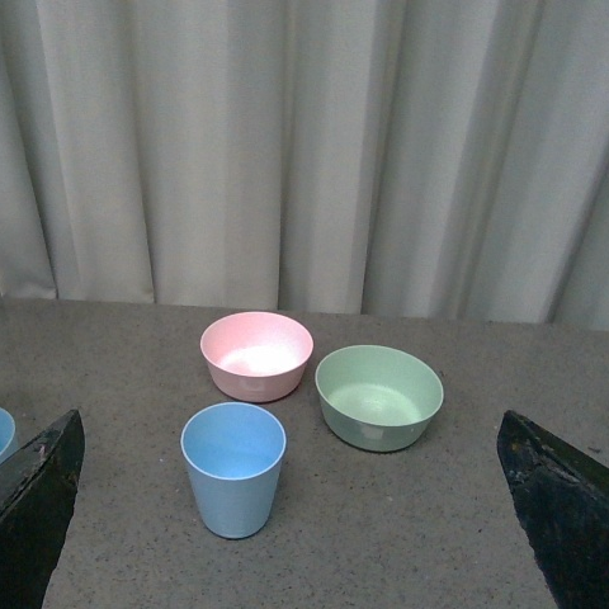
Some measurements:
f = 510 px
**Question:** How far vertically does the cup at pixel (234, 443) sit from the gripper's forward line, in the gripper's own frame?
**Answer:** 23.2 cm down

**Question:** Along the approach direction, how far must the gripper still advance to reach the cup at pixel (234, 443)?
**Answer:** 22.8 cm

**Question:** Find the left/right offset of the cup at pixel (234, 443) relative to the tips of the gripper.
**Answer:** 1.3 cm to the left

